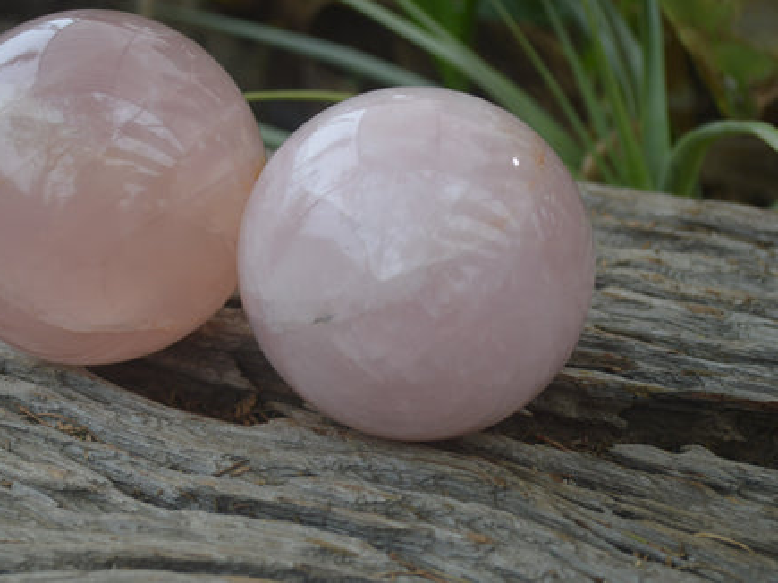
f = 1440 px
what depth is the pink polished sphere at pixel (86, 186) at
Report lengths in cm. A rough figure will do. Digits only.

43

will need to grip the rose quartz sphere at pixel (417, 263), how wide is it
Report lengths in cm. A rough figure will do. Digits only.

10

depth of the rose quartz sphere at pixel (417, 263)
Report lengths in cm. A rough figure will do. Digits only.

41

